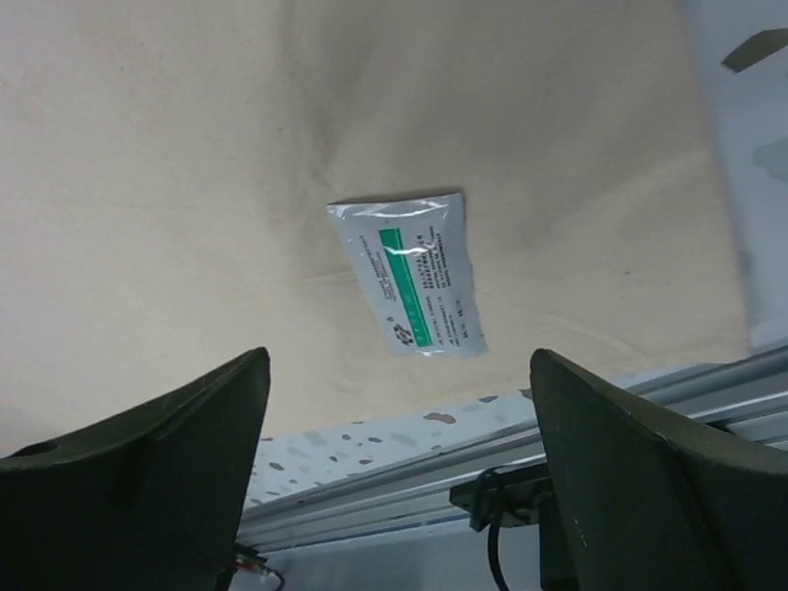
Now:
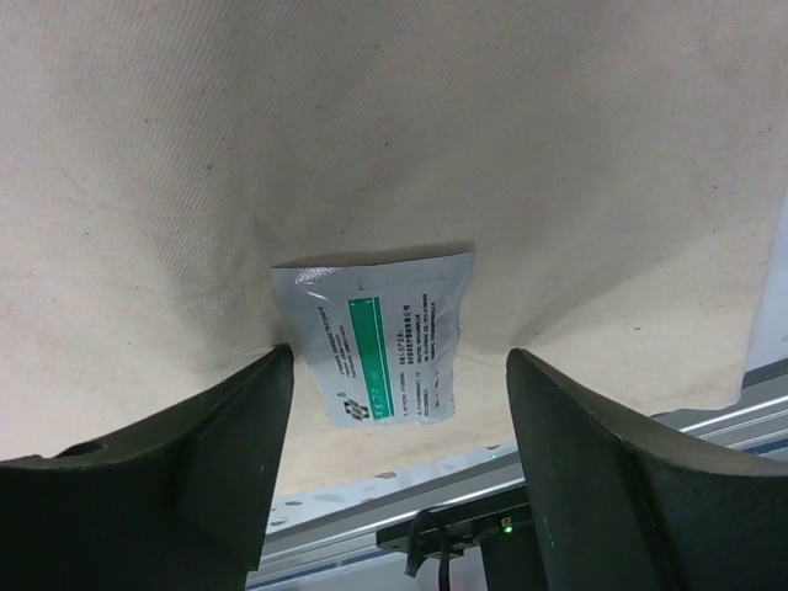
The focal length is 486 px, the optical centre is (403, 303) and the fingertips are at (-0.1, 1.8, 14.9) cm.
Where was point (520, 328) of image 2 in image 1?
[521, 264]
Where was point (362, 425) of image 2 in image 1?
[411, 353]
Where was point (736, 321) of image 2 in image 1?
[721, 269]
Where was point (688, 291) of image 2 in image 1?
[661, 234]
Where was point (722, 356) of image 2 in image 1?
[720, 307]
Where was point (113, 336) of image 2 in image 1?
[237, 252]
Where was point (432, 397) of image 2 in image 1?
[458, 325]
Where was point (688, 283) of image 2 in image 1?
[658, 226]
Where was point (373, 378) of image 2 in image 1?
[408, 301]
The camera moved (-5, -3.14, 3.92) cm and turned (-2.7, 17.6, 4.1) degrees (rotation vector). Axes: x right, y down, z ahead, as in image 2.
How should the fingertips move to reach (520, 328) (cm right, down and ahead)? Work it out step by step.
Match in image 1: (521, 264)
Lens distortion: small
Without the rotation = (521, 264) rotated by (2.7, -17.6, -4.1) degrees = (366, 239)
Shift in x = 366 - 520 = -154 px
Pixels from centre = 366 - 403 = -37 px
Depth = (focal length × move right - pixels from centre × move ahead) / shift = (486 × (-5) - (-37) × 3.92) / (-154) = (-2430 - (-145.04)) / (-154) = -2284.96 / (-154) = 14.8 cm
Right of the camera = (x - centre x) × depth / focal length = (520 - 403) × 14.8 / 486 = 3.6 cm
Down from the camera = (y - centre y) × depth / focal length = (328 - 303) × 14.8 / 486 = 0.8 cm
From the fingertips = (right, down, depth) - fingertips = (3.6, 0.8, 14.8) - (-0.1, 1.8, 14.9) = (3.7, -1.0, -0.1) cm
Between the fingers? maybe
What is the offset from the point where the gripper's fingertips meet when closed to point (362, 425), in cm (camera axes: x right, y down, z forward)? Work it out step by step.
Match in image 1: (411, 353)
Lens distortion: small
Without the rotation = (411, 353) rotated by (2.7, -17.6, -4.1) degrees = (261, 336)
Shift in x = 261 - 362 = -101 px
Pixels from centre = 261 - 403 = -142 px
Depth = (focal length × move right - pixels from centre × move ahead) / shift = (486 × (-5) - (-142) × 3.92) / (-101) = (-2430 - (-556.64)) / (-101) = -1873.36 / (-101) = 18.5 cm
Right of the camera = (x - centre x) × depth / focal length = (362 - 403) × 18.5 / 486 = -1.6 cm
Down from the camera = (y - centre y) × depth / focal length = (425 - 303) × 18.5 / 486 = 4.6 cm
From the fingertips = (right, down, depth) - fingertips = (-1.6, 4.6, 18.5) - (-0.1, 1.8, 14.9) = (-1.5, 2.8, 3.6) cm
Between the fingers? no
